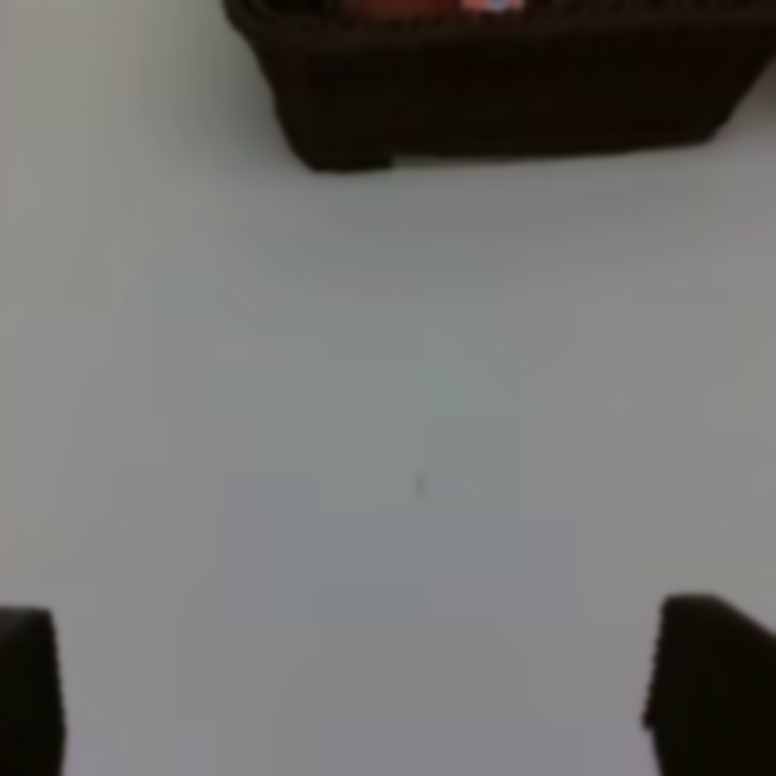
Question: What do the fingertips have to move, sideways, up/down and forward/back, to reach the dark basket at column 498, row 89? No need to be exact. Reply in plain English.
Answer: Move 82 mm to the right, 24 mm up and 400 mm forward.

